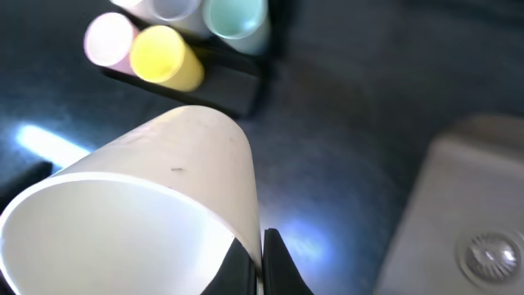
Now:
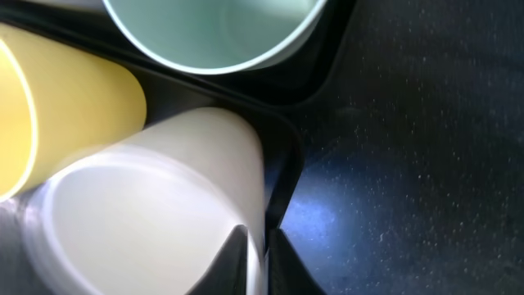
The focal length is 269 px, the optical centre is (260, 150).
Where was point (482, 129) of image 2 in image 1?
[332, 78]
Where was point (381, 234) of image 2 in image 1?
[297, 125]
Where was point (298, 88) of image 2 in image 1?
[263, 65]
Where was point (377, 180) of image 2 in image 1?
[294, 101]
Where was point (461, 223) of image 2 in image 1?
[329, 117]
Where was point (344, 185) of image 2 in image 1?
[281, 104]
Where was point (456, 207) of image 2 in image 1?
[326, 110]
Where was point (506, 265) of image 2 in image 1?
[348, 135]
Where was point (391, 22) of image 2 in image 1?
[297, 41]
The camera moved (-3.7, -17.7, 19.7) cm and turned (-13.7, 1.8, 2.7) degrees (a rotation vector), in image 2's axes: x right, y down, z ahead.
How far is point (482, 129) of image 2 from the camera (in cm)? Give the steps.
In image 1: (332, 78)
Lens distortion: small
With the camera's turn undone = (332, 78) rotated by (13.7, -1.8, -2.7) degrees = (324, 0)
Shift in x = 324 - 482 = -158 px
Pixels from centre = 324 - 260 = 64 px
Depth = (focal length * move right - pixels from centre * move ahead) / shift = (269 * (-3.7) - 64 * 19.7) / (-158) = (-995.3 - 1260.8) / (-158) = -2256.1 / (-158) = 14.3 cm
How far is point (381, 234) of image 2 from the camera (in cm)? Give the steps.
In image 1: (297, 125)
Lens distortion: small
With the camera's turn undone = (297, 125) rotated by (13.7, -1.8, -2.7) degrees = (287, 56)
Shift in y = 56 - 234 = -178 px
Pixels from centre = 56 - 150 = -94 px
Depth = (focal length * move down - pixels from centre * move ahead) / shift = (269 * (-17.7) - (-94) * 19.7) / (-178) = (-4761.3 - (-1851.8)) / (-178) = -2909.5 / (-178) = 16.3 cm
